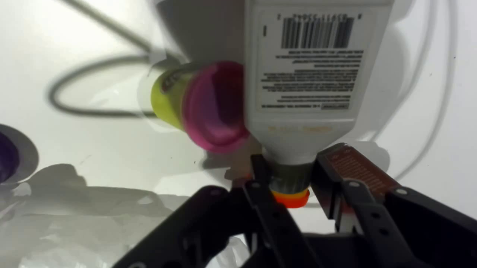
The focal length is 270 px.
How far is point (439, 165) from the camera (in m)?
0.29
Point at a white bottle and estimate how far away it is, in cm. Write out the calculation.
Location: (313, 38)
Edges: (246, 82), (367, 82)
Size in pixels = 367 − 246 = 121 px
Real size ≈ 5.2 cm
Distance = focal length × real size / size in pixels = 270 × 5.2 / 121 = 11.6 cm
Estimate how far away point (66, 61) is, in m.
0.17
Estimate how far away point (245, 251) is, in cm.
27.7
